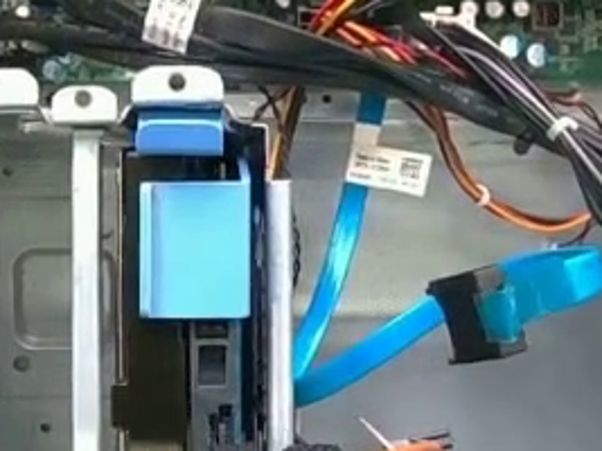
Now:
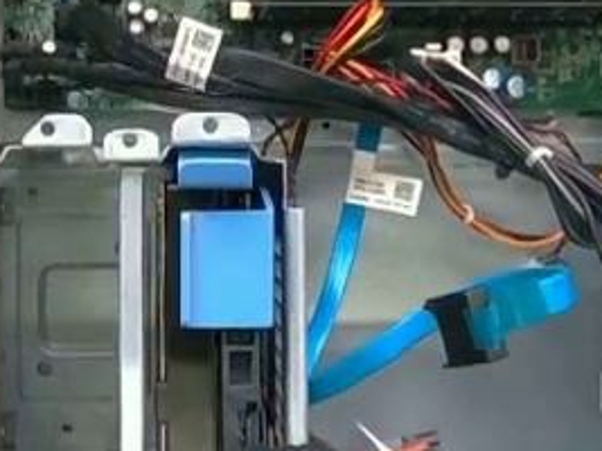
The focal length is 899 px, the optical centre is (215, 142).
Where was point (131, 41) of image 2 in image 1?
[104, 0]
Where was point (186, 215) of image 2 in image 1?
[146, 186]
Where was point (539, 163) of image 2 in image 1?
[563, 135]
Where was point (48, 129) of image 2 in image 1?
out of view
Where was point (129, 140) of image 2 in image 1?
[82, 99]
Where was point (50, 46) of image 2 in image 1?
[24, 11]
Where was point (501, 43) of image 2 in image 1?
[520, 8]
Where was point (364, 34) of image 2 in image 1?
out of view
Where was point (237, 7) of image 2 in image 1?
out of view
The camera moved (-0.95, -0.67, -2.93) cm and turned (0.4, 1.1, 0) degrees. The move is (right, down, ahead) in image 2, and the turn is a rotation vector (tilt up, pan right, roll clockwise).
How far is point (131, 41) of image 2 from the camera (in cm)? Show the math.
Same point in image 1: (104, 0)
Lens distortion: small
Corrected for the turn = (104, 0) rotated by (-0.4, -1.1, 0) degrees = (87, 6)
Disparity in x = 87 - 131 = -44 px
Pixels from centre = 87 - 215 = -128 px
Depth = (focal length * move right - pixels from centre * move ahead) / disparity = (899 * (-0.95) - (-128) * (-2.93)) / (-44) = (-854.05 - 375.04) / (-44) = -1229.09 / (-44) = 27.9 cm
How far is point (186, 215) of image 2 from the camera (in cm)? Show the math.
Same point in image 1: (146, 186)
Lens distortion: small
Corrected for the turn = (146, 186) rotated by (-0.4, -1.1, 0) degrees = (129, 192)
Disparity in x = 129 - 186 = -57 px
Pixels from centre = 129 - 215 = -86 px
Depth = (focal length * move right - pixels from centre * move ahead) / disparity = (899 * (-0.95) - (-86) * (-2.93)) / (-57) = (-854.05 - 251.98) / (-57) = -1106.03 / (-57) = 19.4 cm
